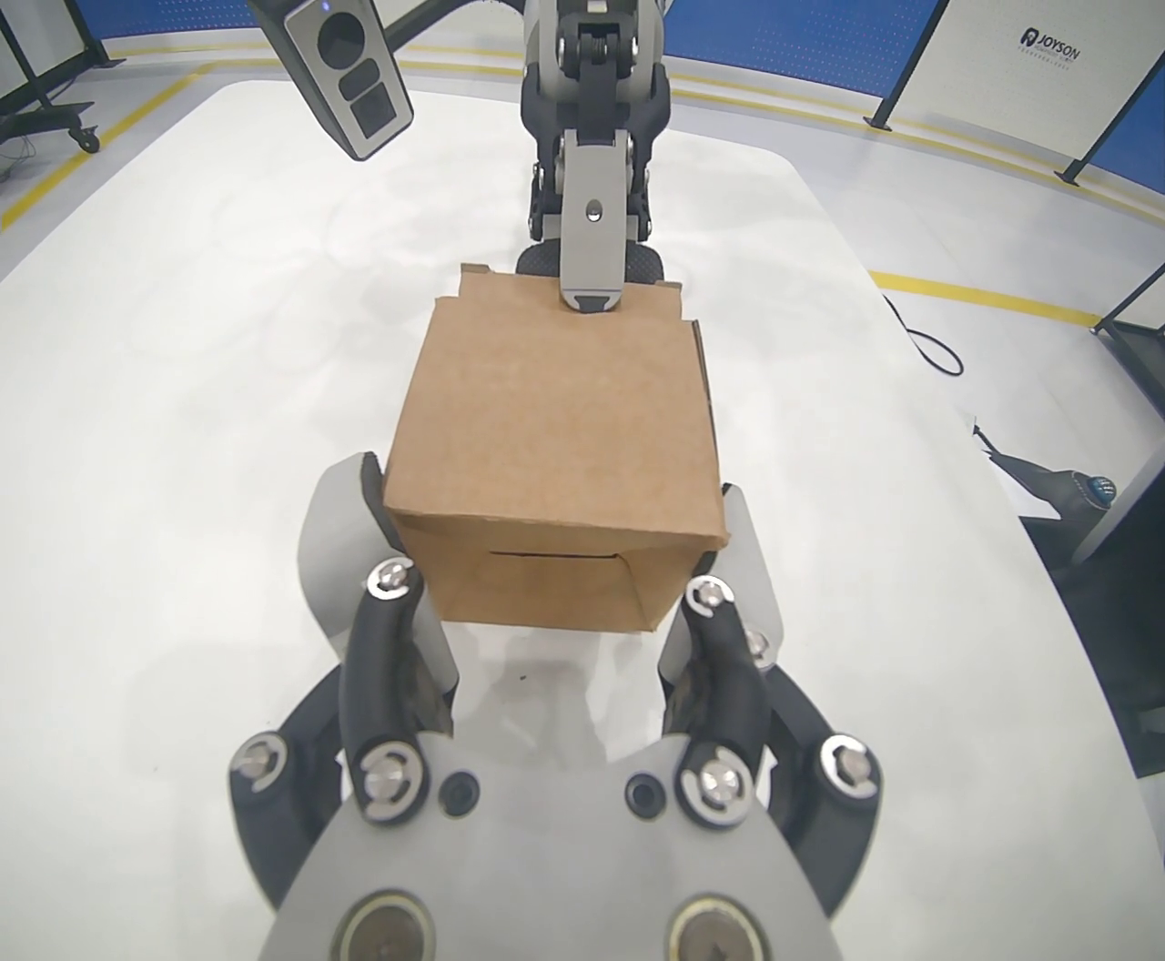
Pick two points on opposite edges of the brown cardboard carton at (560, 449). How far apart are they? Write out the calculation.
Actual size: about 7.8 cm
Edges: (394, 437), (718, 461)
Size in the image = sqrt((718 - 394)^2 + (461 - 437)^2) = 325 px
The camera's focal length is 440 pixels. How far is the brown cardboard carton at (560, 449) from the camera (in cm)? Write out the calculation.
Depth = focal length * actual size / size in the image = 440 * 7.8 / 325 = 10.6 cm
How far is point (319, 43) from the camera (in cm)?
13.7
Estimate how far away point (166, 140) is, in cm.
32.4
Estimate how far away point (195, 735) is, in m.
0.131
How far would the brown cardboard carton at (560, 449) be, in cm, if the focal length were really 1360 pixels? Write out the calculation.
Depth = focal length * actual size / size in the image = 1360 * 7.8 / 325 = 32.6 cm
